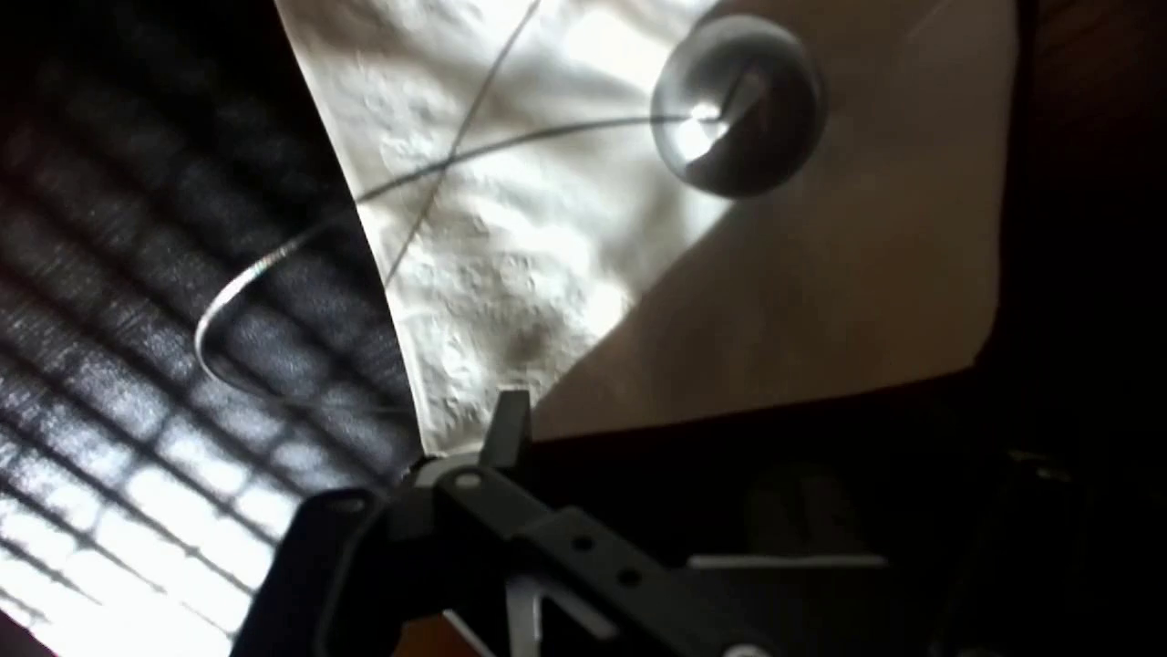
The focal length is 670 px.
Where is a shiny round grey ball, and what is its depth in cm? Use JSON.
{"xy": [739, 99], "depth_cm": 16.4}
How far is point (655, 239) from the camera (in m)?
0.180
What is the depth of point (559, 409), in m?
0.201
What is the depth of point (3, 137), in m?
0.280
